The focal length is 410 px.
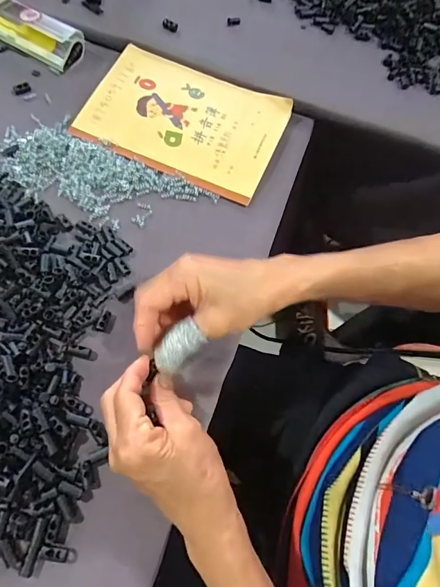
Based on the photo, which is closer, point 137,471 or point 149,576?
point 137,471

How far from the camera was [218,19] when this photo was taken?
19.74 inches

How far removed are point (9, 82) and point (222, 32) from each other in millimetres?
265

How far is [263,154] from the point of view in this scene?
1.434ft

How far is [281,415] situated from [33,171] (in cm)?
37.1

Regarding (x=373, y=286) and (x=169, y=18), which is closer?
(x=373, y=286)

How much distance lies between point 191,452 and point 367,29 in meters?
0.55

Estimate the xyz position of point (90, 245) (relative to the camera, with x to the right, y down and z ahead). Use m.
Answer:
(-0.123, -0.046, 0.371)

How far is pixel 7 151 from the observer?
0.41 metres

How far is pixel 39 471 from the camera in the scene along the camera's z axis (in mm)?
287

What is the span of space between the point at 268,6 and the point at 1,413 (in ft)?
1.86

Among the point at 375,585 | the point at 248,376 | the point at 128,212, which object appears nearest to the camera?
the point at 375,585

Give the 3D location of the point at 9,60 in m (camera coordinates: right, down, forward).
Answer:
(-0.252, -0.278, 0.459)

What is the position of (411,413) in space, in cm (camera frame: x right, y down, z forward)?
(14.9, 9.4, 33.4)

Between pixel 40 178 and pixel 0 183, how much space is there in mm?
39

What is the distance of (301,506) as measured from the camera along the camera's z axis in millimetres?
347

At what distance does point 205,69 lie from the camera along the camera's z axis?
0.48m

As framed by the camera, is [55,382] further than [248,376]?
No

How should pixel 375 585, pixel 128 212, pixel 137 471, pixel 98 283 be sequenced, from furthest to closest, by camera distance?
pixel 128 212
pixel 98 283
pixel 375 585
pixel 137 471

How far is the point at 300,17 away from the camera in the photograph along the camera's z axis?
527 mm

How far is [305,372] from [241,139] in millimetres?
274

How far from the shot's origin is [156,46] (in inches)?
18.92

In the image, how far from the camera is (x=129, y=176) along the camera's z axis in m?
0.41
